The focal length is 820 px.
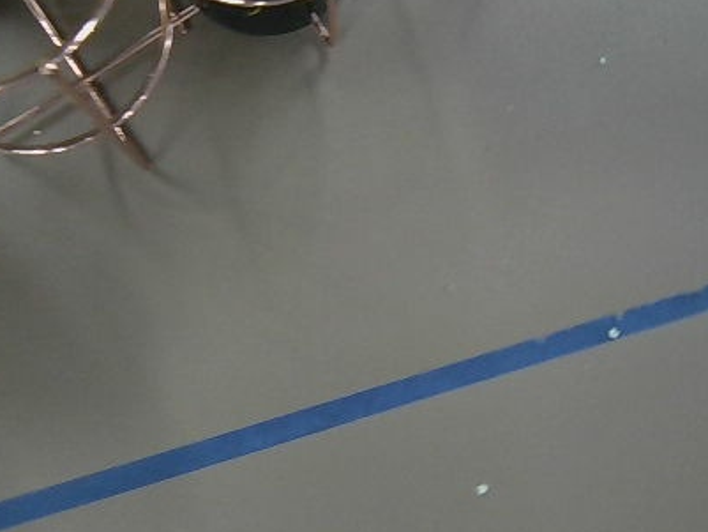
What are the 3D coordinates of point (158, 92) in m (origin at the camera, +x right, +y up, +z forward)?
(-0.077, 0.068, 0.324)

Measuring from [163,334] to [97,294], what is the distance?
1.15 inches

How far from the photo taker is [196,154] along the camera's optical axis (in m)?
0.322

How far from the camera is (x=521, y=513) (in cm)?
31.1

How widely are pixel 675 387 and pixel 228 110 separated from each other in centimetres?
20.6

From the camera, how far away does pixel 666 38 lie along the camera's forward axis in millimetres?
334

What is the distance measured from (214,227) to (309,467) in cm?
9.8

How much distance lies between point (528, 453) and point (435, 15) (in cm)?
17.8

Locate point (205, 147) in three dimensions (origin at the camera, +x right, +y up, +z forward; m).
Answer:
(-0.058, 0.046, 0.322)

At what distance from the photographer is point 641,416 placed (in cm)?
31.6

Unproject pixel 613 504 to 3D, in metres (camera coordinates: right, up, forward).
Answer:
(0.098, -0.090, 0.312)

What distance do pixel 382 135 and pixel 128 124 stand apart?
0.100 metres

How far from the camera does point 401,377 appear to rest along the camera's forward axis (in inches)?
12.40

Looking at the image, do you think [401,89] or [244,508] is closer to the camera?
[244,508]

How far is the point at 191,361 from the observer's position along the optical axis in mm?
313

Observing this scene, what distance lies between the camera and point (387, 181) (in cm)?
32.3

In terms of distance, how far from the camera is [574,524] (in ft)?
1.020

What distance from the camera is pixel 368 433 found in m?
0.312
